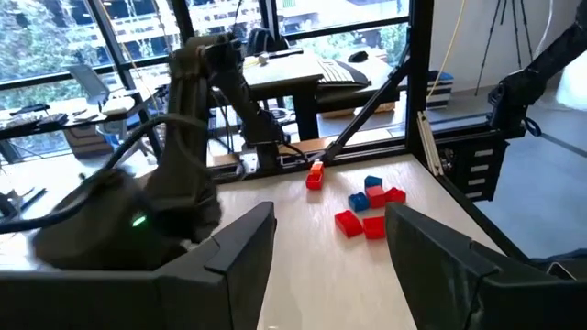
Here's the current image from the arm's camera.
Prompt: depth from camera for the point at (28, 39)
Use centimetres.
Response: The camera is 298 centimetres from the point at (28, 39).

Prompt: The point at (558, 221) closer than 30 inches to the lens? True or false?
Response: False

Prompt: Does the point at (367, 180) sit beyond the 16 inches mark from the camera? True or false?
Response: True

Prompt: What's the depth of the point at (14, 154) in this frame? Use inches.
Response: 136 inches.

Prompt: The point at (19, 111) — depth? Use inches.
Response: Looks like 86 inches.

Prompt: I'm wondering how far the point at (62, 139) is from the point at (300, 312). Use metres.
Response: approx 4.13 metres

